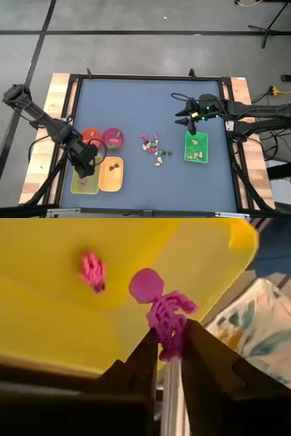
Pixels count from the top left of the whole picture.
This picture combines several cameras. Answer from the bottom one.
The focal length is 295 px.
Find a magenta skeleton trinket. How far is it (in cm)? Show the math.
Pixel: (162, 303)
Edge pixels: (147, 319), (190, 299)
Size in the image = √((190 − 147)² + (319 − 299)²) = 47 px
True size ≈ 1.7 cm
Distance = focal length × true size ÷ size in the image = 295 × 1.7 ÷ 47 = 10.7 cm
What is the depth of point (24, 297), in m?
0.20
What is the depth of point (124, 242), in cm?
22.1
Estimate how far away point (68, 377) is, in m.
0.26
